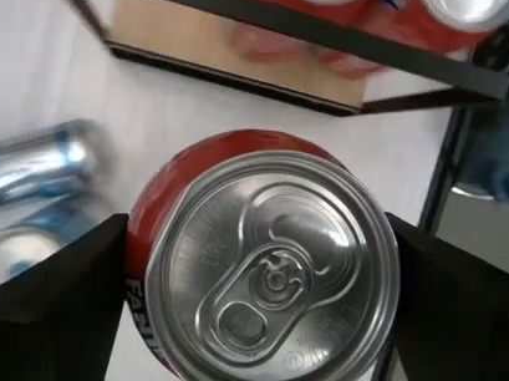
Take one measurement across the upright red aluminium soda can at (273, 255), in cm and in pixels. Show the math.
Actual size ≈ 5.8 cm
Edge pixels: (126, 255), (398, 255)
Apparent size = 398 − 126 = 272 px
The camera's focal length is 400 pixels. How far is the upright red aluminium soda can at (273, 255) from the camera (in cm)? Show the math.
Distance from the camera = focal length × actual size / apparent size = 400 × 5.8 / 272 = 8.5 cm
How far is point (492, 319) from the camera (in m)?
0.059
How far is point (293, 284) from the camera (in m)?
0.087
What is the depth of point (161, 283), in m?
0.084
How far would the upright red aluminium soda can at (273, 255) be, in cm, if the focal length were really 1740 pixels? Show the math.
Distance from the camera = focal length × actual size / apparent size = 1740 × 5.8 / 272 = 37.1 cm
